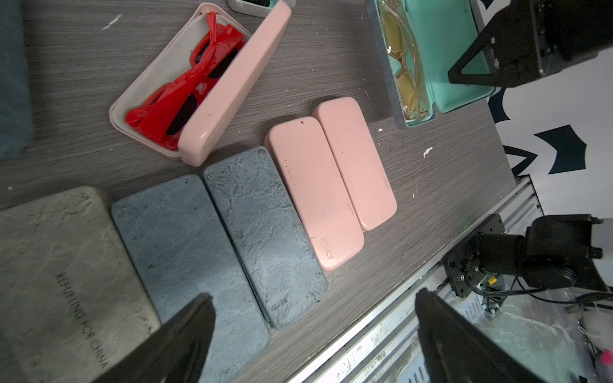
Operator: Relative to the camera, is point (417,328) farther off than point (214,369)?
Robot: Yes
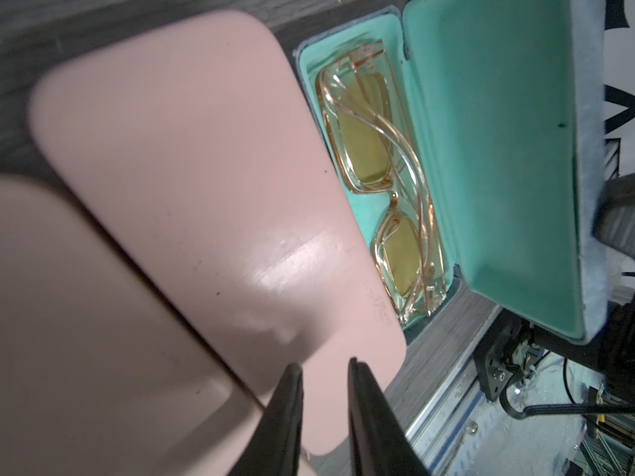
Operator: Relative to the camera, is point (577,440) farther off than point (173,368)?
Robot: Yes
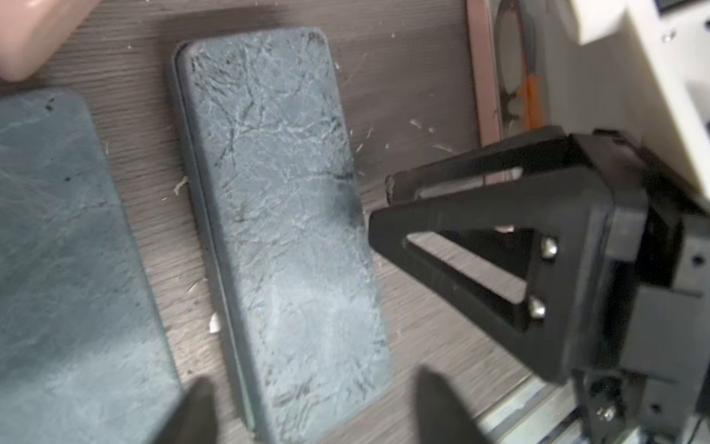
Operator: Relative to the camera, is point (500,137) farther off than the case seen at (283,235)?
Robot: Yes
